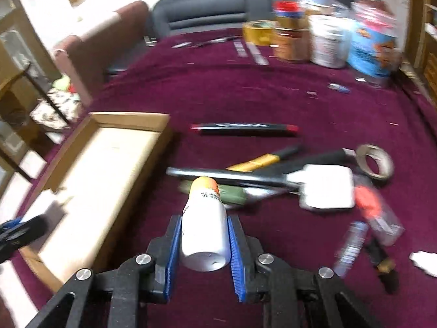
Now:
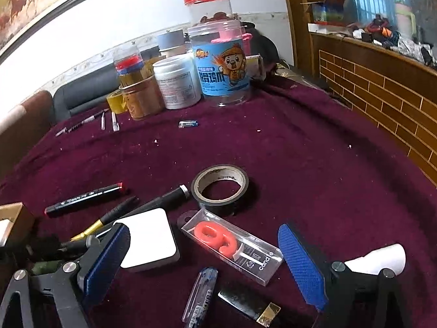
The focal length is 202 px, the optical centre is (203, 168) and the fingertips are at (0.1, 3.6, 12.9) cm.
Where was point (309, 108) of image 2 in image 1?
[426, 121]
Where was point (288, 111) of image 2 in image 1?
[412, 116]
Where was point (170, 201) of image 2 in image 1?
[338, 159]
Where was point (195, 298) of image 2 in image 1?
[351, 241]
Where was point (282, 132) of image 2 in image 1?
[408, 134]
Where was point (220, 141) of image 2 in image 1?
[367, 119]
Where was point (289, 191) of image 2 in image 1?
[407, 186]
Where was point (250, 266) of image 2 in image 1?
[385, 230]
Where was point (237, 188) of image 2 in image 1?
[383, 169]
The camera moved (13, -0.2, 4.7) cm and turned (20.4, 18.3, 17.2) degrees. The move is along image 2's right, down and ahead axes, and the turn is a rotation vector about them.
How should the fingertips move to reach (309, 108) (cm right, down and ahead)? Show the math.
Same point in image 1: (426, 121)
Lens distortion: too large to triangulate
Estimated depth ~ 27.8 cm
Right of the camera ~ 16.7 cm
Down from the camera ~ -9.6 cm
From the fingertips = (right, down, depth) - fingertips = (16.7, -9.6, 27.8) - (0.1, 3.6, 12.9) = (16.6, -13.2, 14.9) cm
Between the fingers? no
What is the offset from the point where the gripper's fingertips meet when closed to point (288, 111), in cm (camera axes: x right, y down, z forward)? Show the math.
Same point in image 1: (412, 116)
Lens distortion: too large to triangulate
Estimated depth ~ 30.0 cm
Right of the camera ~ 13.9 cm
Down from the camera ~ -9.4 cm
From the fingertips = (right, down, depth) - fingertips = (13.9, -9.4, 30.0) - (0.1, 3.6, 12.9) = (13.8, -13.0, 17.1) cm
Between the fingers? no
